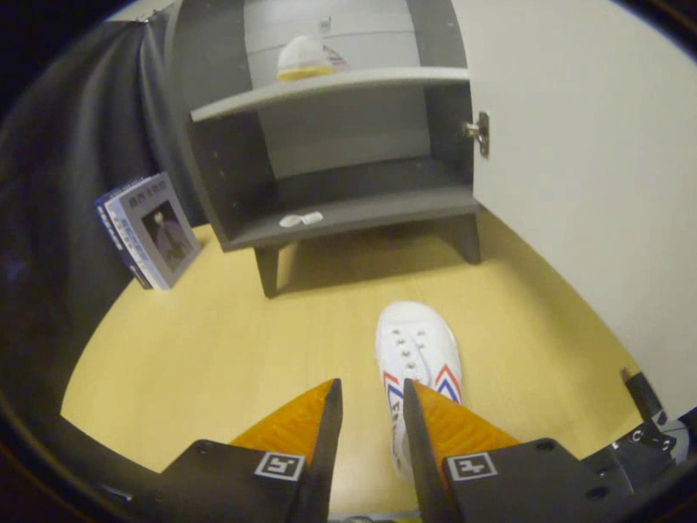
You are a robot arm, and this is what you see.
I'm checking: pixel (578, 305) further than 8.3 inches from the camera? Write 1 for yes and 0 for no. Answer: 1
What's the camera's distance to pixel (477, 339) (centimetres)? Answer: about 30.5 centimetres
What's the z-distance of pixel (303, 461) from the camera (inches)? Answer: about 2.5 inches
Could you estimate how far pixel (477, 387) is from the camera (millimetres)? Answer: about 255 millimetres
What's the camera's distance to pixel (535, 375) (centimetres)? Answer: about 24.2 centimetres
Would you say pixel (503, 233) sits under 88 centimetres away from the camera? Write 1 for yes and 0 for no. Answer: 1
